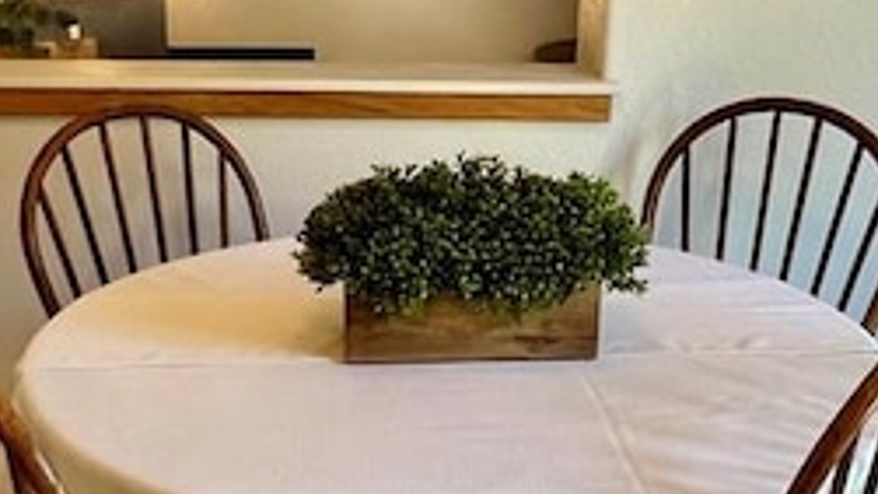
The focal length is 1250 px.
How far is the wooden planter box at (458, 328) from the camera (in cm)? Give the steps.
Edge pixels: (342, 335), (601, 323)
Real size ≈ 32.6 cm
Apparent size = √((601 - 342)² + (335 - 323)²) = 259 px
Distance from the camera = focal length · real size / apparent size = 1250 · 32.6 / 259 = 157.3 cm
